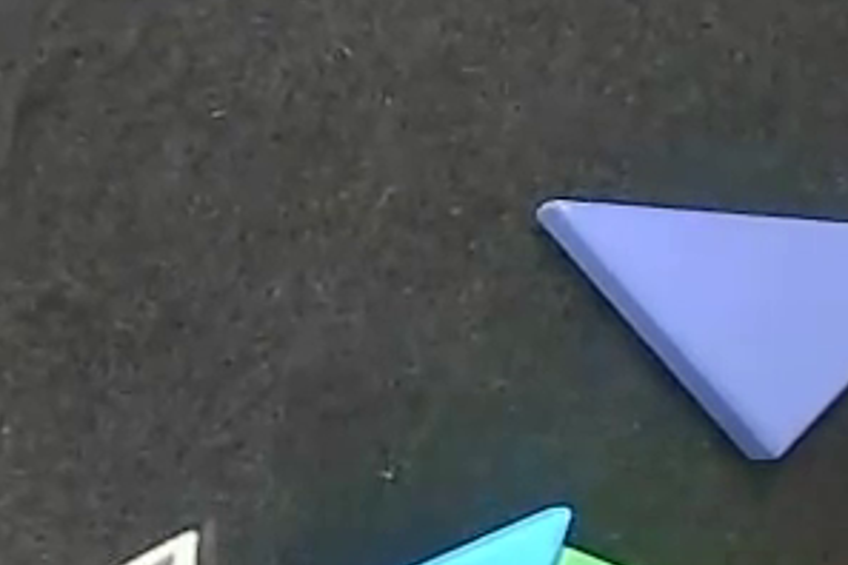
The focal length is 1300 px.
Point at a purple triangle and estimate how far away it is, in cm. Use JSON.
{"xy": [775, 303], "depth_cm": 17.9}
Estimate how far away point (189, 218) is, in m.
0.174
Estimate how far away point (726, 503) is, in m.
0.183
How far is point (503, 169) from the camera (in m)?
0.182
